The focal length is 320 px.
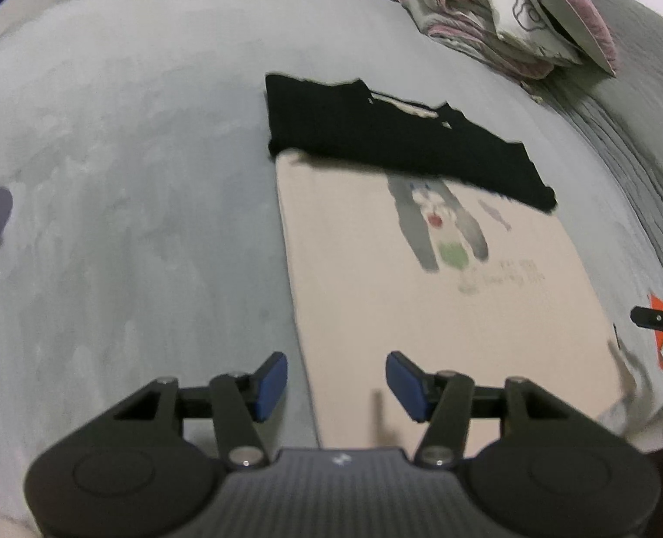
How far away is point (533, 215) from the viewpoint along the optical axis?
36.9 cm

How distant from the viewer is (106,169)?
8.99 inches

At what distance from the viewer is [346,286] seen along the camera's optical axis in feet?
0.758

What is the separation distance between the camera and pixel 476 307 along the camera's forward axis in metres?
0.257

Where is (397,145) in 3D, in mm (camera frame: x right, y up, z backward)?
(69, 133, -322)

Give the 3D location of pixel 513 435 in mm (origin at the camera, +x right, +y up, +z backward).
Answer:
(41, -38, -57)

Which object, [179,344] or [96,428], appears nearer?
[96,428]

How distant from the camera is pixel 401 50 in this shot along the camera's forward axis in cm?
60.2

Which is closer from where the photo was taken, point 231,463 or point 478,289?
point 231,463

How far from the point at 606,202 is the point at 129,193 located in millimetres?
861

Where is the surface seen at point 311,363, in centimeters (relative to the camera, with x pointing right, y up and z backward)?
(-1.3, -5.9, -19.5)

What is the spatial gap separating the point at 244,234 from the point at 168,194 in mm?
77

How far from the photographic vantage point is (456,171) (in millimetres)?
341

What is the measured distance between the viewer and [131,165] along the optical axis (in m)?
0.238

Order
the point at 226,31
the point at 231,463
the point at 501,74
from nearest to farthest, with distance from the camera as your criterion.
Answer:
the point at 231,463
the point at 226,31
the point at 501,74

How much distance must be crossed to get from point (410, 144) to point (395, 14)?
0.981 metres

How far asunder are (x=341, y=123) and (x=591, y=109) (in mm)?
990

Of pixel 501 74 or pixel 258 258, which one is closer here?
pixel 258 258

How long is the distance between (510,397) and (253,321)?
0.160 metres

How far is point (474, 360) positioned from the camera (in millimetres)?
228

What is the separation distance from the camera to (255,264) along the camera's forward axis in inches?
8.80

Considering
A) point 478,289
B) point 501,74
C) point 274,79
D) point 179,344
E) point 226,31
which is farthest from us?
point 501,74

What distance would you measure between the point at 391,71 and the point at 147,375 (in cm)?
57.5
